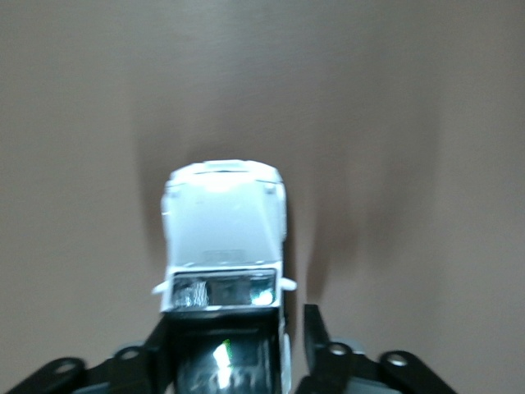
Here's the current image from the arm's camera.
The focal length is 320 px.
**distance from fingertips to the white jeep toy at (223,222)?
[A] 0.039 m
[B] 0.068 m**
B

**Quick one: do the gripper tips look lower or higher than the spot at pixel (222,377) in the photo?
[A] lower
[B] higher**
B

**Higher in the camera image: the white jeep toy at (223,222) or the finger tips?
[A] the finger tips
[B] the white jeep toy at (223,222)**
B

